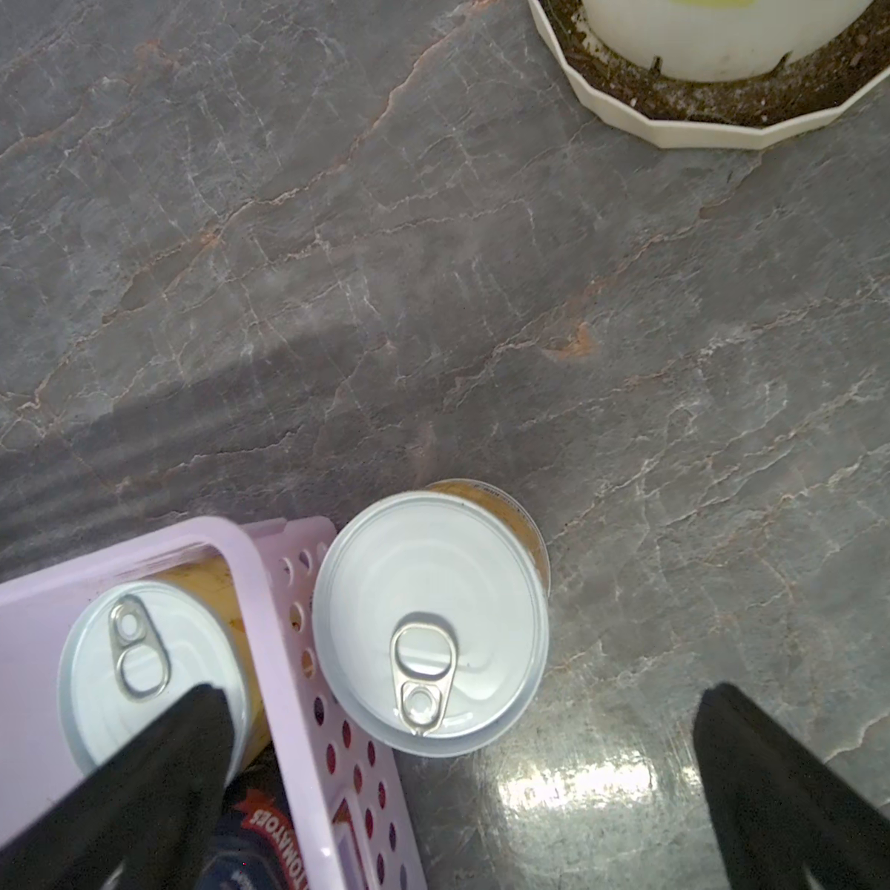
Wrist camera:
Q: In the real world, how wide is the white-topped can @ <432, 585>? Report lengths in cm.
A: It measures about 7.3 centimeters.
